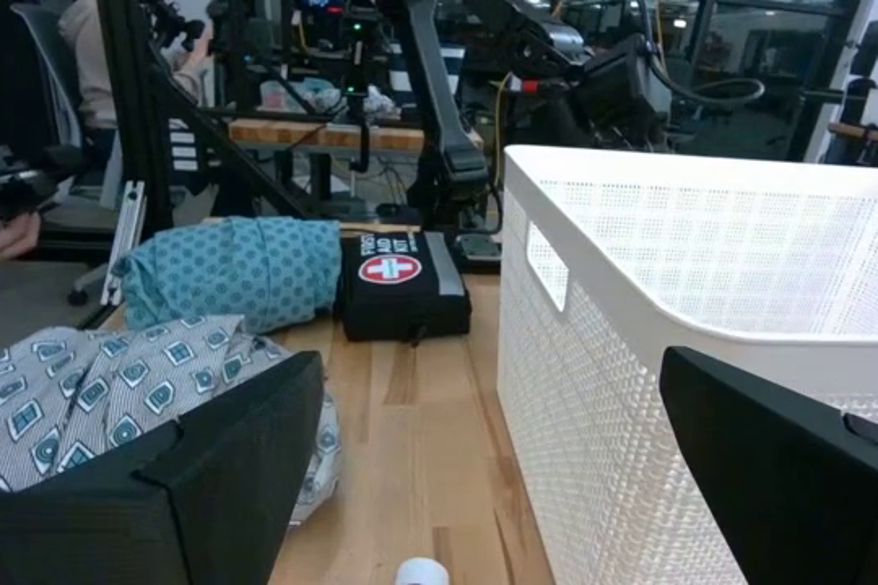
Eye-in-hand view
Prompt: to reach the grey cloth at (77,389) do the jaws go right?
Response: No.

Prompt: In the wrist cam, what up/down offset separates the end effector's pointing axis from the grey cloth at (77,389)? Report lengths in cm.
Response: 10 cm down.

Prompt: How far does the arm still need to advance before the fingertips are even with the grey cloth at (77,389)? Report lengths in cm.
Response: About 16 cm.

